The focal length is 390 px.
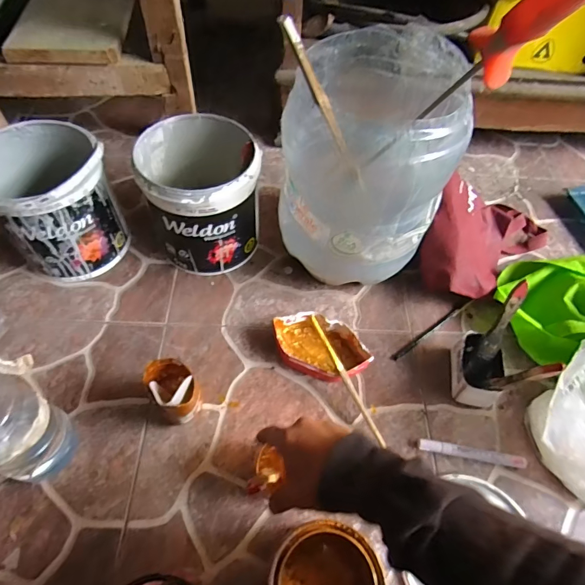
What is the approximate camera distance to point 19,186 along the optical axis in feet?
2.07

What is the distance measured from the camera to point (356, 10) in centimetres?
72.8

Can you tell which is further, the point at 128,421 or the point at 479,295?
the point at 479,295

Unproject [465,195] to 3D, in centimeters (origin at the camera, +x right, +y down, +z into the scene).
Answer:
(31.0, -17.4, 70.4)

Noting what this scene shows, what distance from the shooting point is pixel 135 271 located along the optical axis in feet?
2.27

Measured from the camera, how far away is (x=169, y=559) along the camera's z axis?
463 mm

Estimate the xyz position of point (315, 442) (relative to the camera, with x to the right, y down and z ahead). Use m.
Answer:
(0.020, 0.128, 0.336)

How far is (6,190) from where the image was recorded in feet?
2.02

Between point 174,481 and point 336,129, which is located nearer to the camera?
point 336,129

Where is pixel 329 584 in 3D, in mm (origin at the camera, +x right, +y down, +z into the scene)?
(40, 311, 420)

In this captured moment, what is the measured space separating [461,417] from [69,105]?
110.1 centimetres

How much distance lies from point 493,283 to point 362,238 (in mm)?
280

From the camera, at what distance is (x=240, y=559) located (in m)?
0.47

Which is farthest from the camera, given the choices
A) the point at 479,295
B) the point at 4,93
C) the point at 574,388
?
the point at 4,93

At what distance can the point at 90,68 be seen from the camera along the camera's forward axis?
0.73 meters

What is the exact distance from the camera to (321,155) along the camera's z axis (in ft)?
1.57

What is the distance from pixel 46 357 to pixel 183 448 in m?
0.26

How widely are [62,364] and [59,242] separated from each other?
183mm

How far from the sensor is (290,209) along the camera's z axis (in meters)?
0.62

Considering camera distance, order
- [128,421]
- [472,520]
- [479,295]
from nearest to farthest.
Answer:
[472,520] → [128,421] → [479,295]

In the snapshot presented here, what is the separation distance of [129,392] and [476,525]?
477 mm

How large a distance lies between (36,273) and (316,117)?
54.4 cm

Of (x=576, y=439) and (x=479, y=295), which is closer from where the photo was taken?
(x=576, y=439)
